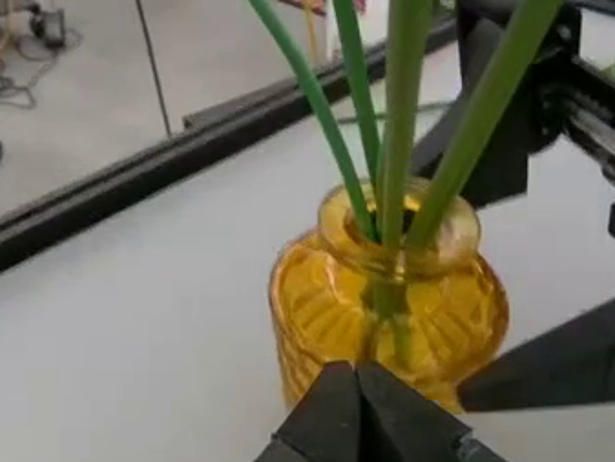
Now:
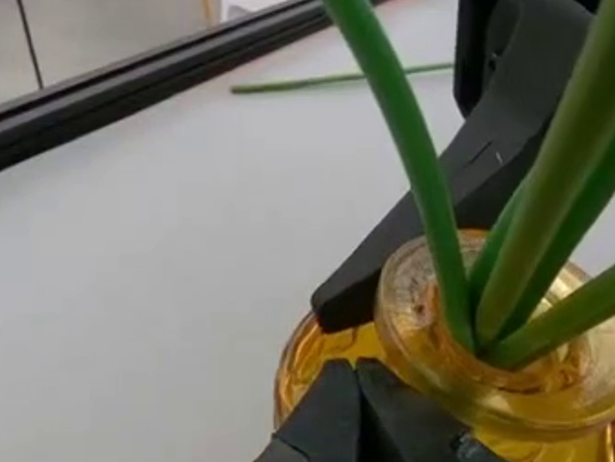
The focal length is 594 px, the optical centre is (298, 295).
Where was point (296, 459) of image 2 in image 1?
on the gripper
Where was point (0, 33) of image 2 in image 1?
[130, 74]
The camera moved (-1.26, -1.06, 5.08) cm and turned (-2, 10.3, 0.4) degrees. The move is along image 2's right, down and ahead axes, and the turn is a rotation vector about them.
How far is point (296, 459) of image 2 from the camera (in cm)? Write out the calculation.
Same point in image 1: it moves with the camera, so can't triangulate
Depth by eye ≈ 7.0 cm
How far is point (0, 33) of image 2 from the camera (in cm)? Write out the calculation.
Same point in image 1: (130, 74)
Lens distortion: small
Corrected for the turn = (130, 74) rotated by (2, -10.3, -0.4) degrees = (2, 35)
Disparity in x = 2 - 0 = 2 px, too small to triangulate
Depth by eye ≈ 220.0 cm
